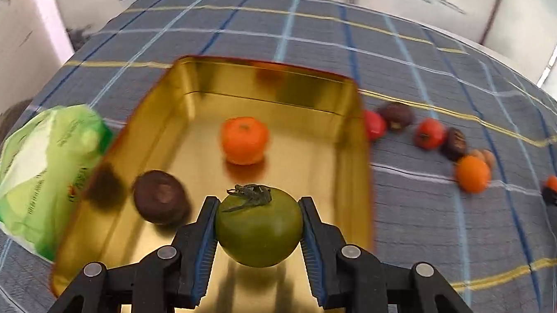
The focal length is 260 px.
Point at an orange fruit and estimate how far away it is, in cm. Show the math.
Position in the image: (243, 136)
Opposite edges: (220, 141), (267, 141)
Apparent size = 267 - 220 = 47 px
Physical size ≈ 3.6 cm
Depth = focal length * physical size / apparent size = 260 * 3.6 / 47 = 19.9 cm
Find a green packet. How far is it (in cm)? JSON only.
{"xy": [48, 159], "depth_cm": 14.1}
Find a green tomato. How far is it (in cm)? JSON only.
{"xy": [257, 235], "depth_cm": 9.2}
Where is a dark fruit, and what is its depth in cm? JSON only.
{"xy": [158, 194], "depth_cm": 16.2}
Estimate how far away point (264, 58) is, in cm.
32.2
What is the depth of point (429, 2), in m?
0.543
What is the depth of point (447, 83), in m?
0.315
